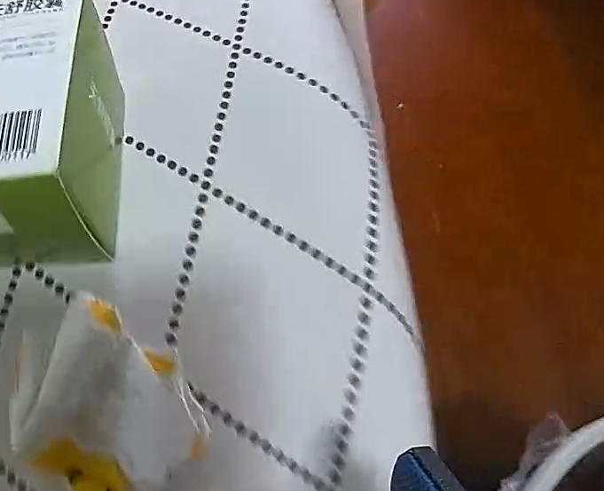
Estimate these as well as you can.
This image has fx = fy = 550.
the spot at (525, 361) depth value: 60.6 centimetres.
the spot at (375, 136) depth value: 19.9 centimetres.
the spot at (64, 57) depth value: 12.4 centimetres.
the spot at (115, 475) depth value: 13.5 centimetres.
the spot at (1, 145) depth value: 11.4 centimetres.
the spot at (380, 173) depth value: 19.1 centimetres.
